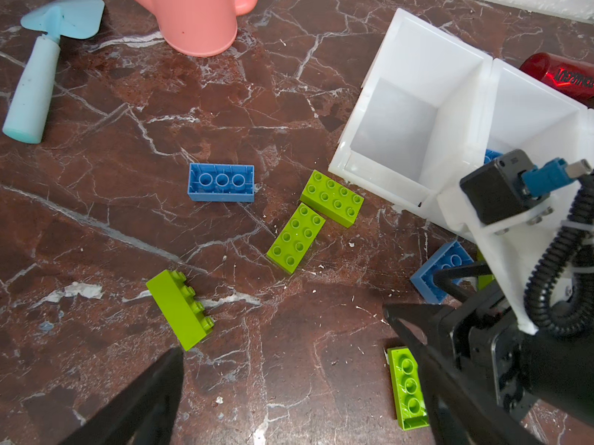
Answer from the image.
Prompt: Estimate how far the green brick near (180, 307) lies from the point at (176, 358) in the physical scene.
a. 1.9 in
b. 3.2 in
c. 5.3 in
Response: c

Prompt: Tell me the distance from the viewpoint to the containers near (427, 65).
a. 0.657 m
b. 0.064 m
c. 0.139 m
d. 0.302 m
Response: d

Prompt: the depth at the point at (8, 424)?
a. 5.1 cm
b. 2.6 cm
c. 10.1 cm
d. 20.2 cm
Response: d

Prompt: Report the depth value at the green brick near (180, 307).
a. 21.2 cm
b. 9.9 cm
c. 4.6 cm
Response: a

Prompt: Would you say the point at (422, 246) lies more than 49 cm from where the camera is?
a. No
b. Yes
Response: a

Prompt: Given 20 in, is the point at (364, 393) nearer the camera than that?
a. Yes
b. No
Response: a

